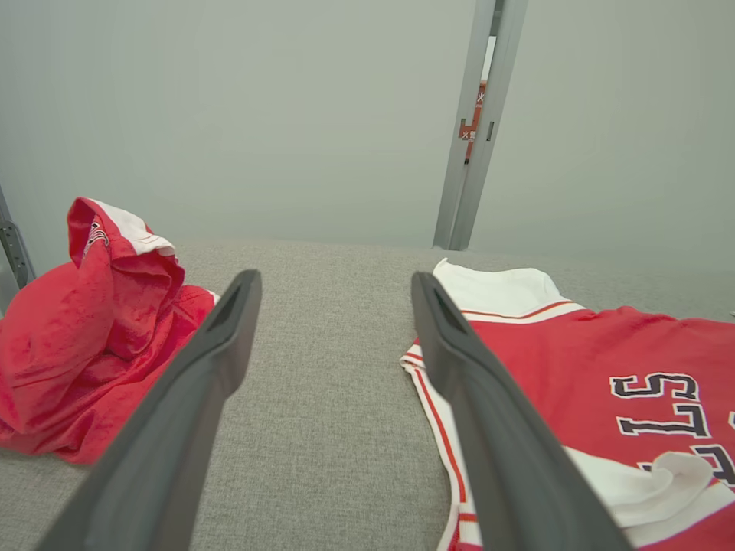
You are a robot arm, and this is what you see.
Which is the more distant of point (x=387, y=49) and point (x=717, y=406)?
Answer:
point (x=387, y=49)
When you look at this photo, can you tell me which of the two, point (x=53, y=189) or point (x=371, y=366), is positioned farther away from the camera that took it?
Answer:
point (x=53, y=189)
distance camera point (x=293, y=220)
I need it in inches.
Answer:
31.2
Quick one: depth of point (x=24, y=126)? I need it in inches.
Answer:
25.9
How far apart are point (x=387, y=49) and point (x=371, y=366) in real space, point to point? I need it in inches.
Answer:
22.9
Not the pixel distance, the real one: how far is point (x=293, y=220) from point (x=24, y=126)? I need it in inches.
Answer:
23.3
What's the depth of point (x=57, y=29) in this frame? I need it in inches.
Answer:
22.9
